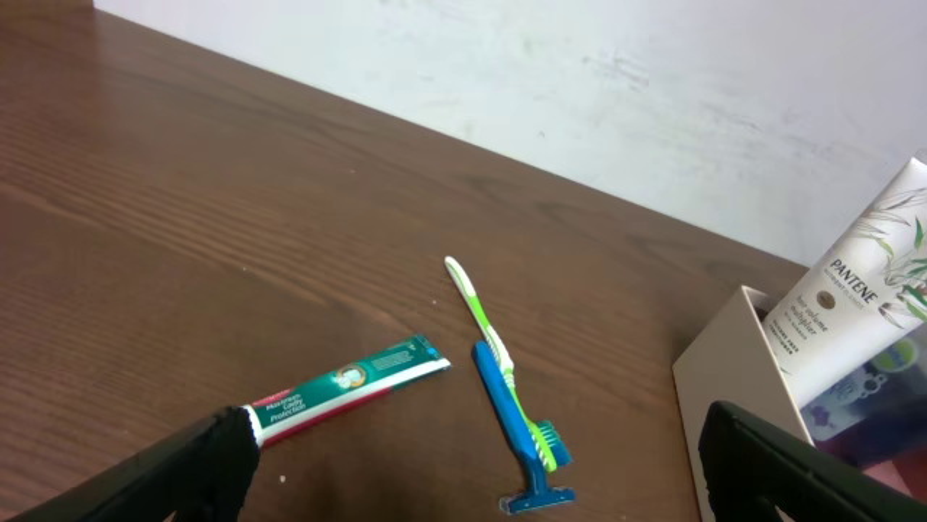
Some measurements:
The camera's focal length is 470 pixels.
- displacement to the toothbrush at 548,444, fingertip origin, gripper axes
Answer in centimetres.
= 4.7 right, then 14.3 down, then 12.8 forward
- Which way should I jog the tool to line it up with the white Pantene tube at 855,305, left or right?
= right
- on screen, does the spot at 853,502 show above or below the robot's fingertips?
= below
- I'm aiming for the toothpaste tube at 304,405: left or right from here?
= left
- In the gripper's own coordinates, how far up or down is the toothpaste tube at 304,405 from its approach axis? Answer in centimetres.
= 9.7 down
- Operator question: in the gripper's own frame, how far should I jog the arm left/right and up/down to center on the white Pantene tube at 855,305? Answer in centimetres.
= 20.7 right, then 5.8 down
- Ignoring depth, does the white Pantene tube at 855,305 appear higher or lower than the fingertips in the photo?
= higher
